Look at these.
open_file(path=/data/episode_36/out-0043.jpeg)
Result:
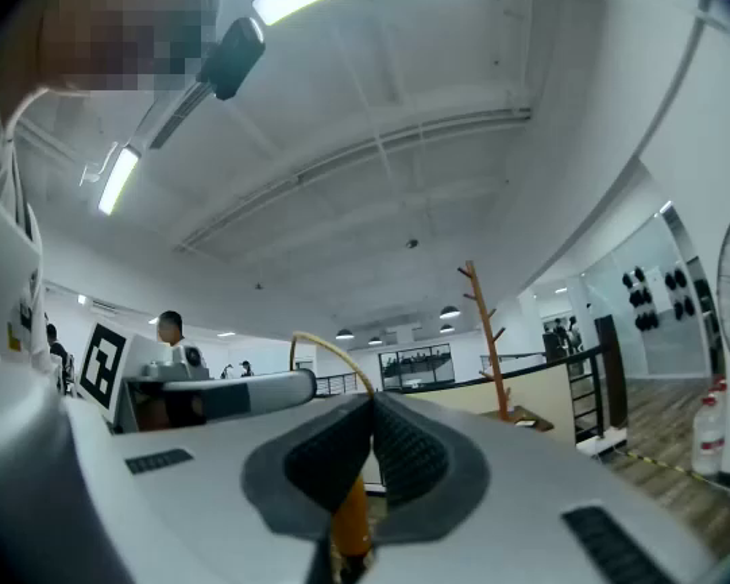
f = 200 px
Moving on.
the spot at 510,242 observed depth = 3.08 metres.
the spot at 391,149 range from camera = 1.97 metres.
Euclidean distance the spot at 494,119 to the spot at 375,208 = 2.08 metres.
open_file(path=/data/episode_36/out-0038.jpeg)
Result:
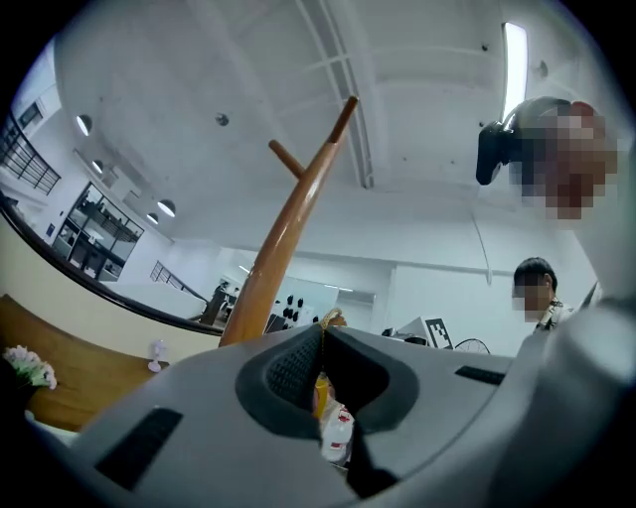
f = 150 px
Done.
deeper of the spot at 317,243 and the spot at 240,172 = The spot at 240,172.
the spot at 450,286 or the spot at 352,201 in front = The spot at 450,286.
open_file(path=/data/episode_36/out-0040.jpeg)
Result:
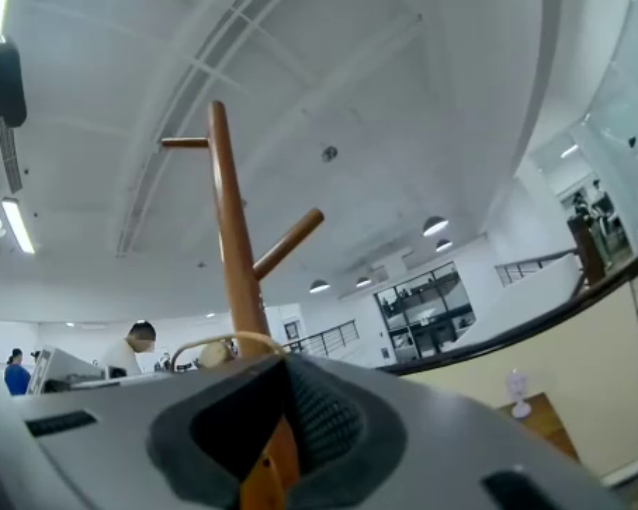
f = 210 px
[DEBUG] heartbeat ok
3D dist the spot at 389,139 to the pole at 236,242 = 3.72 metres.
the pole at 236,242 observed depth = 0.20 metres.
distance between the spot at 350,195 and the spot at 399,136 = 1.46 metres.
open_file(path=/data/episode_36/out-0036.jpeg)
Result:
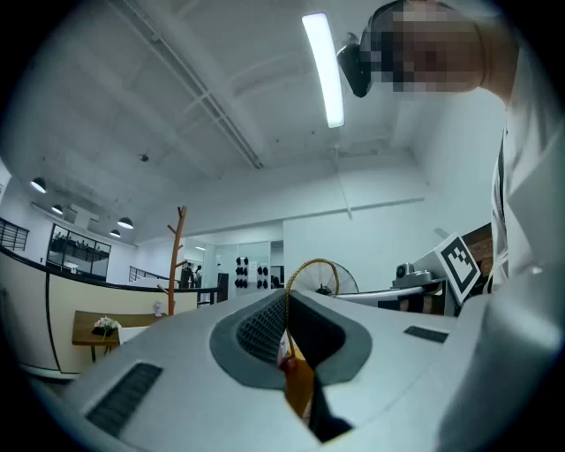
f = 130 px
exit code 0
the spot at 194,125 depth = 1.84 metres.
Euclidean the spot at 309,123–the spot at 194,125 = 2.07 metres.
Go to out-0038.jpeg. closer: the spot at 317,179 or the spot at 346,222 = The spot at 317,179.
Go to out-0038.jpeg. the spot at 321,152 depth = 0.22 metres.
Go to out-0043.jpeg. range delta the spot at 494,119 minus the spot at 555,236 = -0.30 metres.
